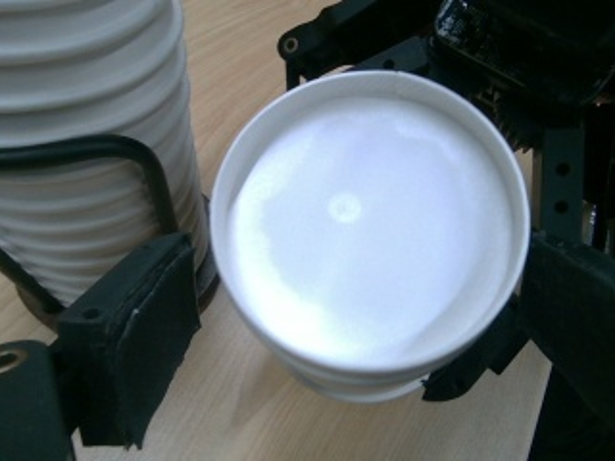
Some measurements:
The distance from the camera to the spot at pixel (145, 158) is 5.0 in.
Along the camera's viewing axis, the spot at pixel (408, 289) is 3.5 in out.
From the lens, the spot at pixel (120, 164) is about 5.1 in away.
